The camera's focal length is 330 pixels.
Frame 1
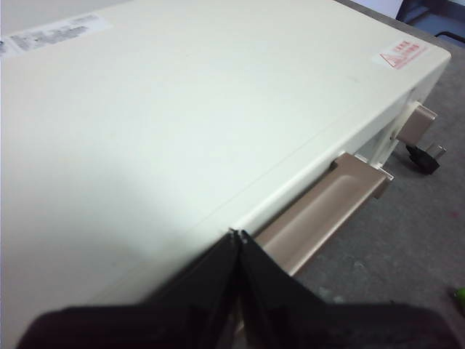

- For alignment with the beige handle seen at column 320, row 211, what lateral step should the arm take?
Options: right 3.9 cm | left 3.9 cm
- right 3.9 cm
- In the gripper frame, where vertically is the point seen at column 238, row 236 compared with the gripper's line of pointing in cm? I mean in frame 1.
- up 0.7 cm
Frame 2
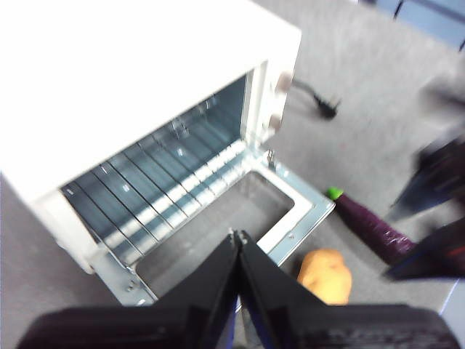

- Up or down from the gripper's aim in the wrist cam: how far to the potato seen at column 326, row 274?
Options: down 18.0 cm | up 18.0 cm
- down 18.0 cm
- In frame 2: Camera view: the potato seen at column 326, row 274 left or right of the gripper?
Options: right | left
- right
